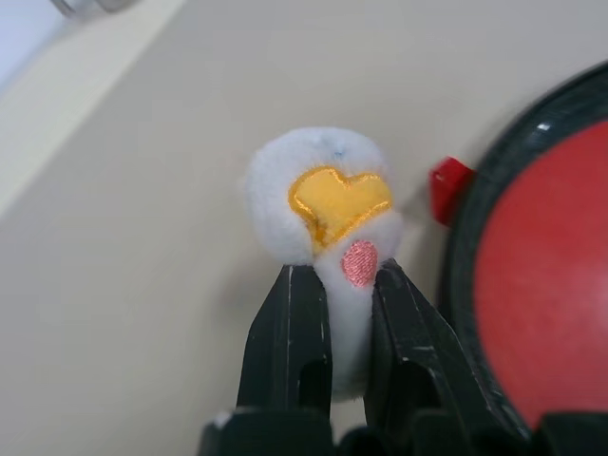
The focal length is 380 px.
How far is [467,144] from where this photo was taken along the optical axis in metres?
0.165

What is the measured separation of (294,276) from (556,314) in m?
0.088

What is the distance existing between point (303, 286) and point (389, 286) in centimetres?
1.8

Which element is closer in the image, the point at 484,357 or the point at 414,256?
the point at 484,357

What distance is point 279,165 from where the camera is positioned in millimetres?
91

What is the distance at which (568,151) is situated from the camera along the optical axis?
13.7 centimetres

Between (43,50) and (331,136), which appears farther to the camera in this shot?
(43,50)

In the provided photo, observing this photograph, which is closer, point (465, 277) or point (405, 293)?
point (405, 293)

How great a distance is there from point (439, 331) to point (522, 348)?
0.064m

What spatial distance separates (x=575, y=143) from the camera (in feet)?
0.453

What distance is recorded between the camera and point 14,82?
466mm

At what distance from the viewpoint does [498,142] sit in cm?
14.5

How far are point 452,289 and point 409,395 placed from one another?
0.070m

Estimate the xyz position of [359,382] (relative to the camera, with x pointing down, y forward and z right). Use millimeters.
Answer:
(30, 76, 11)

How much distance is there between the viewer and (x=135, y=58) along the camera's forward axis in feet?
1.203

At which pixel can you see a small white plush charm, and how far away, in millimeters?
[327, 204], 86 millimeters

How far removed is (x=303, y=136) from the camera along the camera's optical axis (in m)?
0.093

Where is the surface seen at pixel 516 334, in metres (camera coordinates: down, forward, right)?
(0.032, 0.116, 0.065)
